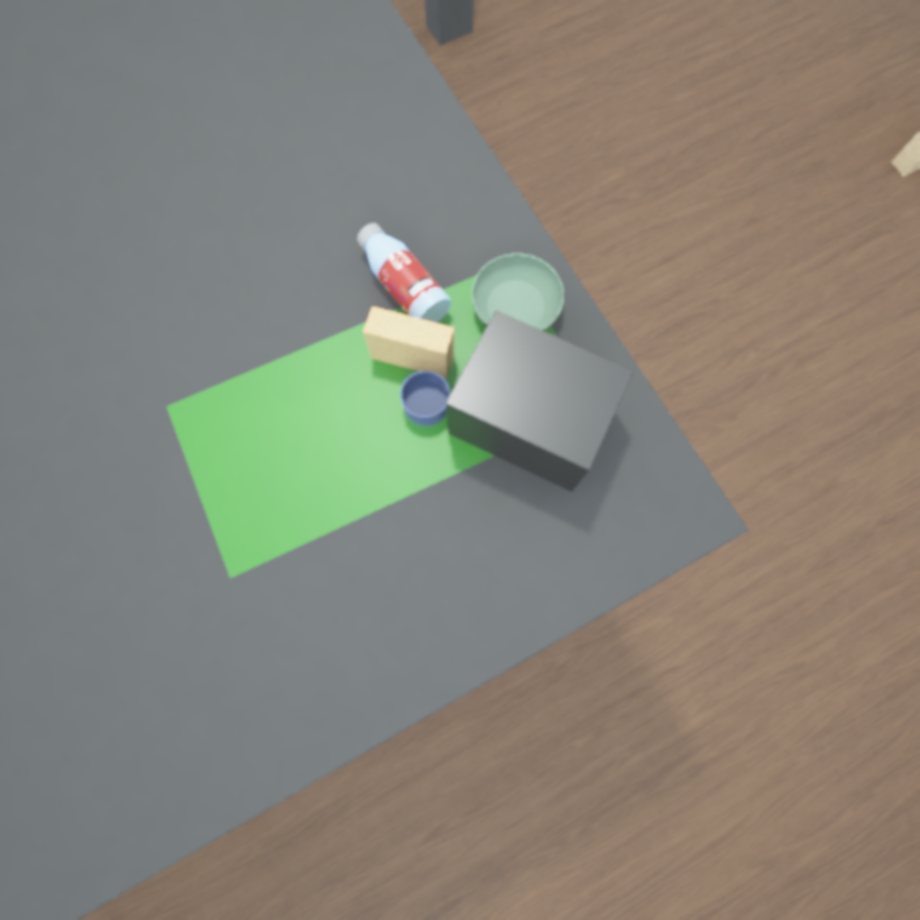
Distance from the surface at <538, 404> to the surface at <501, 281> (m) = 0.211
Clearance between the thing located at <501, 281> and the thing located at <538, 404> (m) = 0.013
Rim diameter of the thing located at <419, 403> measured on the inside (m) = 0.050
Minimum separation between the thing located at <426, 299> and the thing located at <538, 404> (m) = 0.066
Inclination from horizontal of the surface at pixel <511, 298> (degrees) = 0
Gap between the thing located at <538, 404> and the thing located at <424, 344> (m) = 0.030
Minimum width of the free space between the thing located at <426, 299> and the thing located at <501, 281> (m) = 0.024
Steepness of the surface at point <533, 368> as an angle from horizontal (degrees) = 0
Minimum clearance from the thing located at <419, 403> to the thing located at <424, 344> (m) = 0.010
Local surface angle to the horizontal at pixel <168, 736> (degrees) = 0
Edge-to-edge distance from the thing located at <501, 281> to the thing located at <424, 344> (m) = 0.043
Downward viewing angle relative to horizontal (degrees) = 74
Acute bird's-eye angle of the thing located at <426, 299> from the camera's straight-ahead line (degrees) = 37
